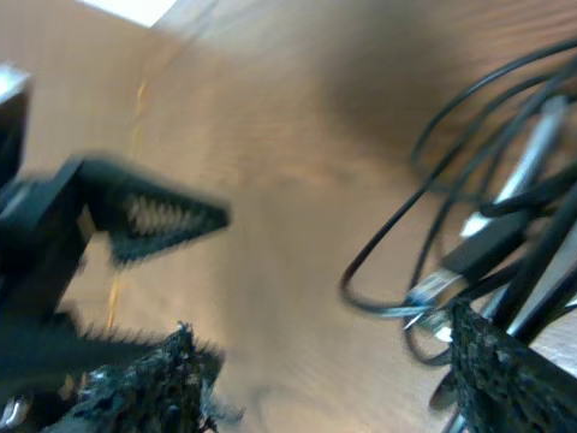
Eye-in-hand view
the surface at (73, 303) camera distance (millimeters) ... 832
camera proximity the surface at (317, 374) vs the surface at (200, 381) ... surface at (200, 381)
relative depth the surface at (350, 185) wrt the surface at (430, 226) (millimeters) ... 63
Distance (the surface at (200, 381), the surface at (350, 185)) (millimeters) ... 224
estimated depth of the surface at (75, 148) (millimeters) ... 809
camera-to-surface at (134, 52) distance (millimeters) ... 853
